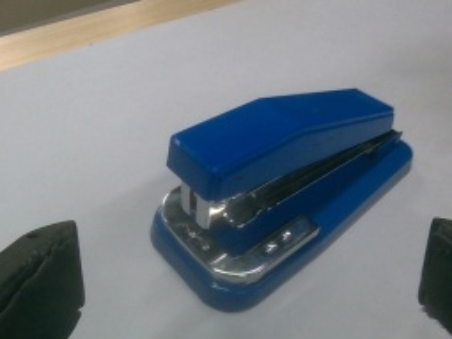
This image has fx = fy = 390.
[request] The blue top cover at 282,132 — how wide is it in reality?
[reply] Roughly 2.8 centimeters.
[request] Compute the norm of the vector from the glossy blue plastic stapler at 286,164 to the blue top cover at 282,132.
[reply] Around 1.3 centimeters, point to point.
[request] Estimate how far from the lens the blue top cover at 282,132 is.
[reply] 12.8 centimeters from the camera.
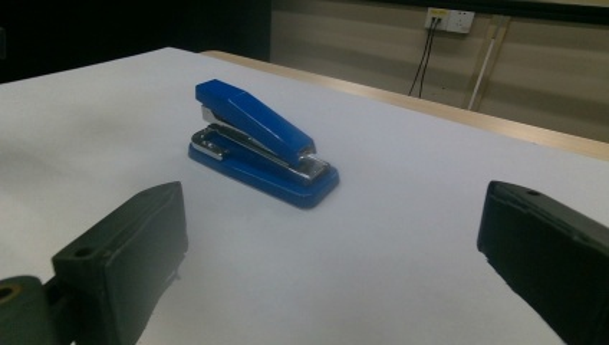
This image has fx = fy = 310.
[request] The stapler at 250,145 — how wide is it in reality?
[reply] Roughly 5.9 centimeters.
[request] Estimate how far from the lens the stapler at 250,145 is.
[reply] 24.8 centimeters from the camera.
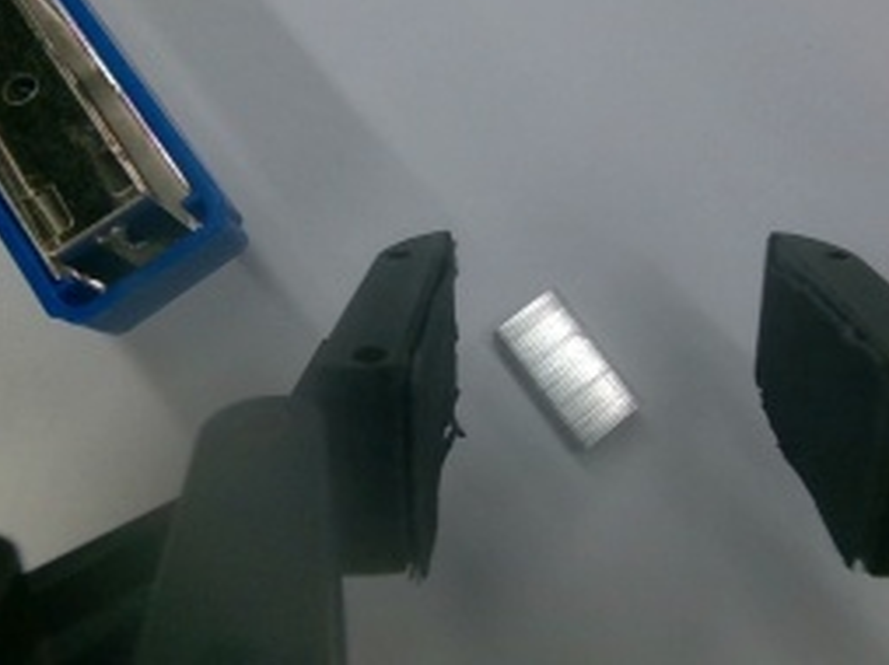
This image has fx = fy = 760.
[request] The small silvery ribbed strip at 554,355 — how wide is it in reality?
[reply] Roughly 1.1 centimeters.
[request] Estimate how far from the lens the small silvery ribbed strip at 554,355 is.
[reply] 12.5 centimeters from the camera.
